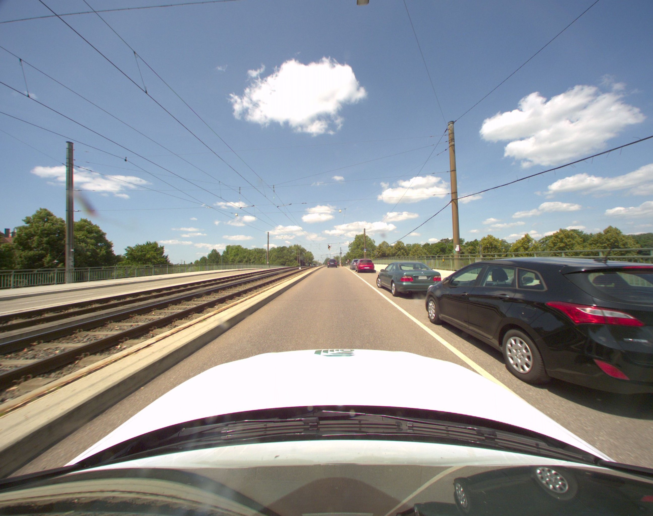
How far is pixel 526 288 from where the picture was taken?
3.05 metres

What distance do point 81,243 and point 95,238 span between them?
43.2 ft

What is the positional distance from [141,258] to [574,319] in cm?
6902

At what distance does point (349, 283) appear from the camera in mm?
14606

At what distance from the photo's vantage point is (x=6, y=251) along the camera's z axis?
35.4 meters

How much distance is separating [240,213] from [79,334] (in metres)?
29.7

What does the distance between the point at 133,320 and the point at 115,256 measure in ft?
241

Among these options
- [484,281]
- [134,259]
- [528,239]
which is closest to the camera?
[484,281]

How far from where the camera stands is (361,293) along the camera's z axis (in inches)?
411

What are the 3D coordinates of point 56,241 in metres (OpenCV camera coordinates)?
(-44.69, -2.43, 39.79)

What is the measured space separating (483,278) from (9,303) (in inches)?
677

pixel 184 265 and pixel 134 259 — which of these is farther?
pixel 134 259

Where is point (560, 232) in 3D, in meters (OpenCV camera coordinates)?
(66.95, -6.90, 71.40)

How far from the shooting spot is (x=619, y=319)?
2.33m

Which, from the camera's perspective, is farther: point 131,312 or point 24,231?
point 24,231

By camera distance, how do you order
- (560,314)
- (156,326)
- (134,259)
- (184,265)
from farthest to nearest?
(134,259) → (184,265) → (156,326) → (560,314)

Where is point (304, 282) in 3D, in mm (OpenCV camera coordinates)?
(-1710, 1637, 15971)

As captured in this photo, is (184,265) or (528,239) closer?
(184,265)

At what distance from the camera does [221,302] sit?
7953 millimetres

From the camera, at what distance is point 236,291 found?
36.2 ft

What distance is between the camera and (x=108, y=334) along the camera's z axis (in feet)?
15.6

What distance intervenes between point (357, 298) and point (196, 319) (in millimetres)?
5448

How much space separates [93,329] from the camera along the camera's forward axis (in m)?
5.16
